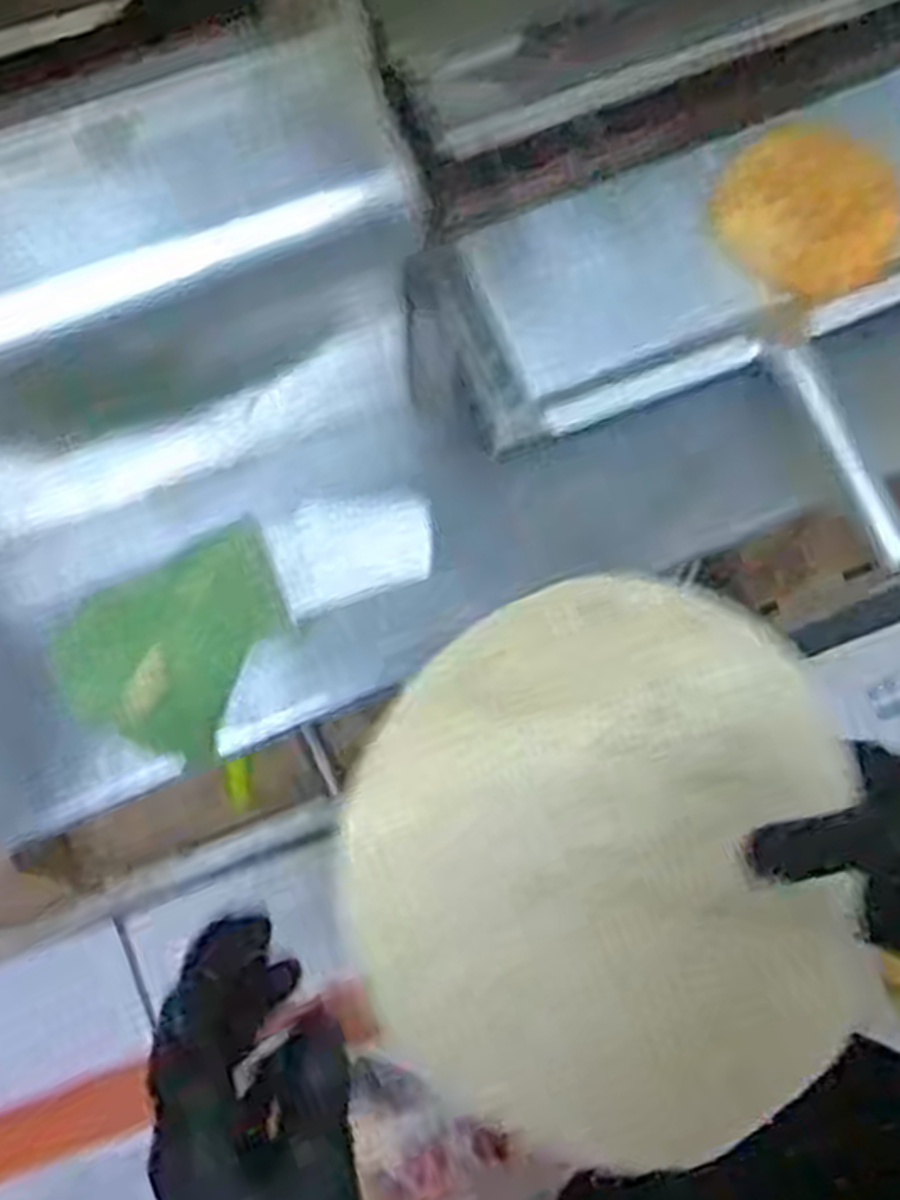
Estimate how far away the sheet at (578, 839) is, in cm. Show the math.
Edges: (617, 574), (620, 1175)
Physical size ≈ 23.2 cm
Apparent size = √((620 - 617)² + (1175 - 574)²) = 601 px
Focal length ≈ 1290 px
Distance = focal length × physical size / apparent size = 1290 × 23.2 / 601 = 49.8 cm
